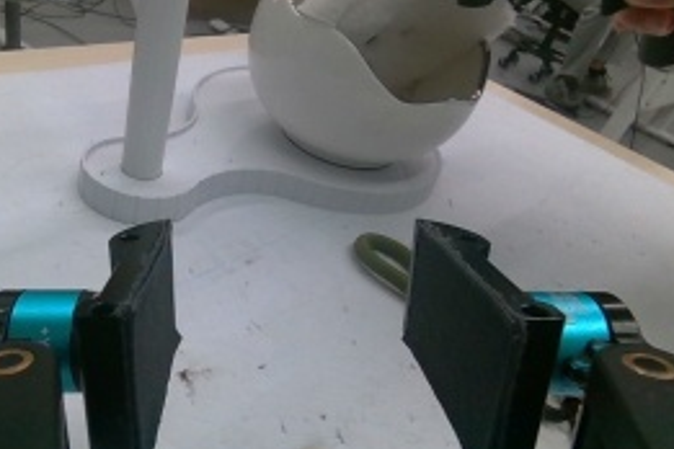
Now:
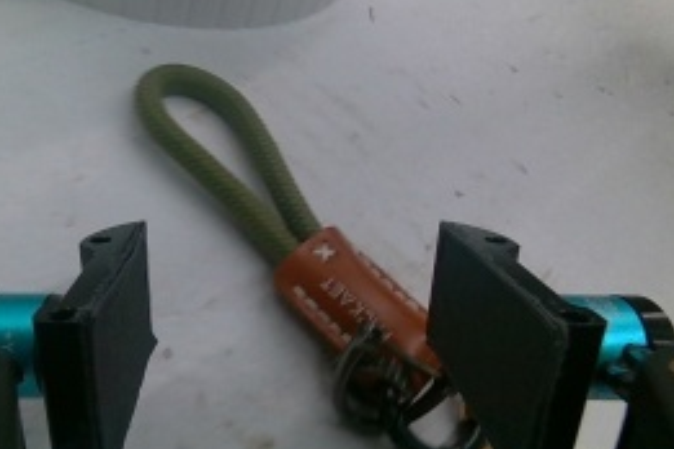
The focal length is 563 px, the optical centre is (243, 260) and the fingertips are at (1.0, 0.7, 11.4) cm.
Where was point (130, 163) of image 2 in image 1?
[364, 283]
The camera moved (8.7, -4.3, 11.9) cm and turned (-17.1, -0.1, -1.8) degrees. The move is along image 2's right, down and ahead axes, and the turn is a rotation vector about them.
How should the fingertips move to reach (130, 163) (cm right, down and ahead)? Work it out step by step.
In image 1: (364, 283)
Lens distortion: small
Without the rotation = (364, 283) rotated by (17.1, 0.1, 1.8) degrees = (371, 116)
Shift in x = 371 - 130 = 241 px
Pixels from centre = 371 - 243 = 128 px
Depth = (focal length * move right - pixels from centre * move ahead) / shift = (563 * 8.7 - 128 * 11.9) / 241 = (4898.1 - 1523.2) / 241 = 3374.9 / 241 = 14.0 cm
Right of the camera = (x - centre x) * depth / focal length = (130 - 243) * 14.0 / 563 = -2.8 cm
Down from the camera = (y - centre y) * depth / focal length = (163 - 260) * 14.0 / 563 = -2.4 cm
Offset = (right, down, depth) - fingertips = (-2.8, -2.4, 14.0) - (1.0, 0.7, 11.4) = (-3.8, -3.1, 2.6) cm
Would the fingertips close on that exact spot? no
